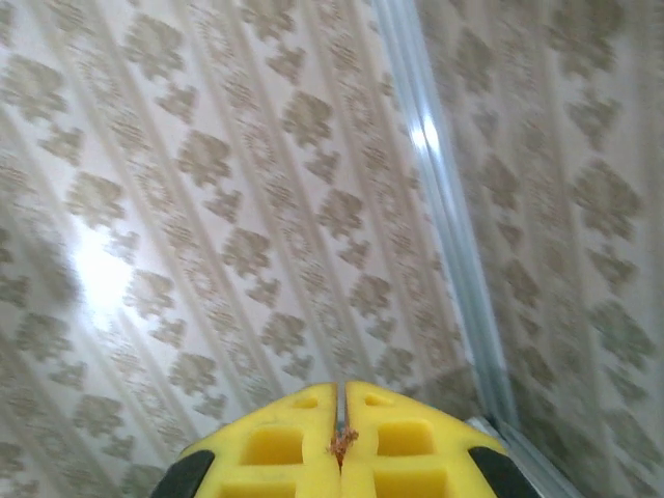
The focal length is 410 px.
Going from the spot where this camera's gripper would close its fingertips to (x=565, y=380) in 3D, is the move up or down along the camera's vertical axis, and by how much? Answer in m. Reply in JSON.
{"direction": "down", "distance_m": 0.128}

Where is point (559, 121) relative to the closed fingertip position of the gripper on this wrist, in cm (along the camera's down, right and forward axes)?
(-14.4, 19.1, 25.0)

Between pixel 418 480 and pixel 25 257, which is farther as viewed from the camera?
pixel 25 257

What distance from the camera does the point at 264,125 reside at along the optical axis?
0.516 metres

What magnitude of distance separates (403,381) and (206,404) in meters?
0.312

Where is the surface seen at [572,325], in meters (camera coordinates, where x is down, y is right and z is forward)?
(0.084, 0.261, 0.441)

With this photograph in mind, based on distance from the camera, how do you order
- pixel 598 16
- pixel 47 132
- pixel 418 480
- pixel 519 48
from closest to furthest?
pixel 418 480
pixel 598 16
pixel 519 48
pixel 47 132

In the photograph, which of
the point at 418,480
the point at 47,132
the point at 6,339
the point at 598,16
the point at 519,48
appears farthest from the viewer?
the point at 6,339

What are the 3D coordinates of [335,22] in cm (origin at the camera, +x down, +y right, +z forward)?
(-28.3, 0.1, 50.3)

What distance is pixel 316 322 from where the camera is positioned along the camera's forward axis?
607mm

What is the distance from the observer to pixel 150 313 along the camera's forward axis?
546 millimetres

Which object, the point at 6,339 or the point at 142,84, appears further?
the point at 6,339

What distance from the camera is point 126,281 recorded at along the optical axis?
527 mm

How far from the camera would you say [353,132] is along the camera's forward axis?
1.787 ft

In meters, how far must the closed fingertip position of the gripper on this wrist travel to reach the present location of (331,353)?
0.548

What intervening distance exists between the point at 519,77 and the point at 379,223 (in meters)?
0.272

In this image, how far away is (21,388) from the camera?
530 mm

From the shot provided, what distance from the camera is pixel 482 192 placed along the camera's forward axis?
50.8cm

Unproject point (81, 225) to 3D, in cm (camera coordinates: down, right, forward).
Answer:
(-2.9, -31.4, 49.7)

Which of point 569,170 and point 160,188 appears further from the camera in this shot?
point 160,188

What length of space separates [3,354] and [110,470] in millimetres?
227

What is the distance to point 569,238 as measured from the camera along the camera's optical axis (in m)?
0.391

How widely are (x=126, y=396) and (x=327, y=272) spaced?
0.334m

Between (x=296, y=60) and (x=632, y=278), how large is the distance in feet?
1.410

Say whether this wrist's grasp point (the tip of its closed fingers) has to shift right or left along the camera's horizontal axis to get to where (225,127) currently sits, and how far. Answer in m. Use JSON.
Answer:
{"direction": "left", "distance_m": 0.138}

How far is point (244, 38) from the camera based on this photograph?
48.5cm

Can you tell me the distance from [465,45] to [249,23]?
0.253 metres
